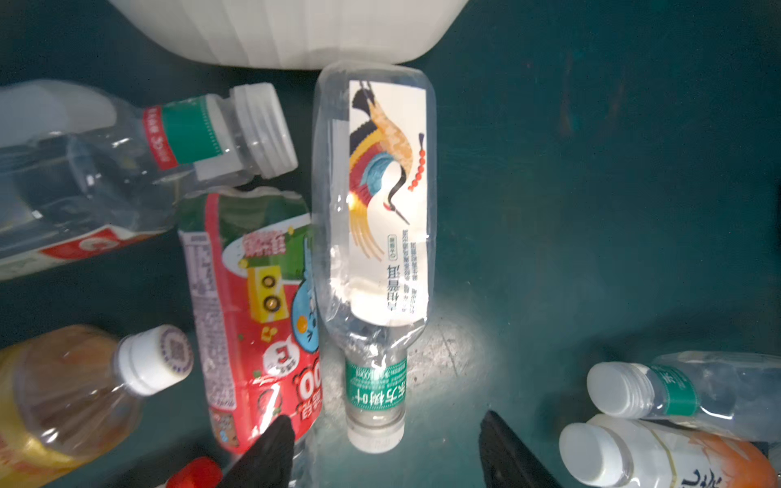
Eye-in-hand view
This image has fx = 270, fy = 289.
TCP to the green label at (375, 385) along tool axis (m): 0.054
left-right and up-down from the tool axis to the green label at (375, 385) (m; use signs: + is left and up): 0.004, -0.046
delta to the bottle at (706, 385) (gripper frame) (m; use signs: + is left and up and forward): -0.261, -0.092, 0.091
